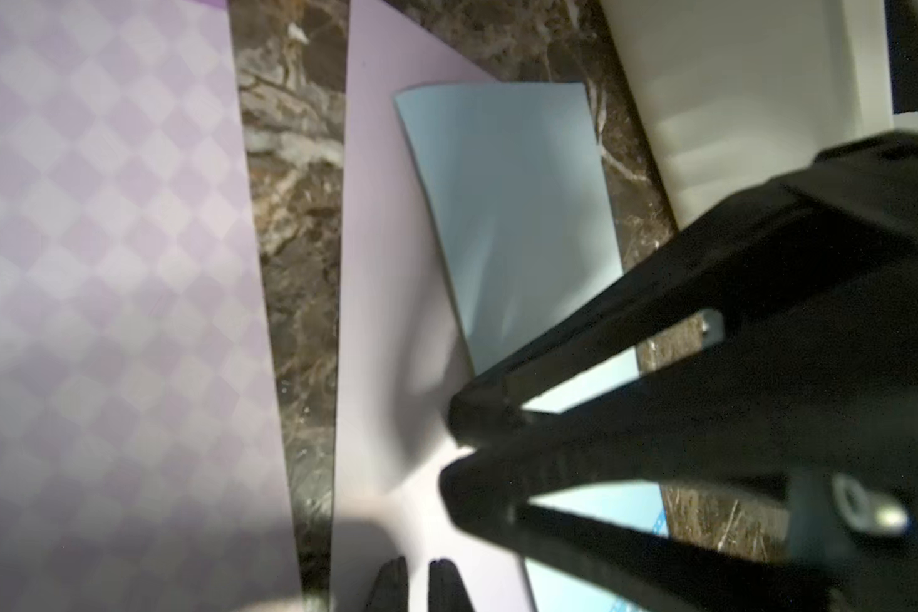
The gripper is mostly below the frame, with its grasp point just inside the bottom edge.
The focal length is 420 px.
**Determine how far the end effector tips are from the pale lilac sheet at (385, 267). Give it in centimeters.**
Around 6.7 centimeters to the pale lilac sheet at (385, 267).

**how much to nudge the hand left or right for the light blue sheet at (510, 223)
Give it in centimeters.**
Roughly 3.1 centimeters right.

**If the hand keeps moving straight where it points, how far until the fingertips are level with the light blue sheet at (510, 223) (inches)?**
About 2.7 inches.

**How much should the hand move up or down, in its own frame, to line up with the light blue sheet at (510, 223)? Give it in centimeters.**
In gripper coordinates, the vertical correction needed to align with the light blue sheet at (510, 223) is 5.9 centimeters up.

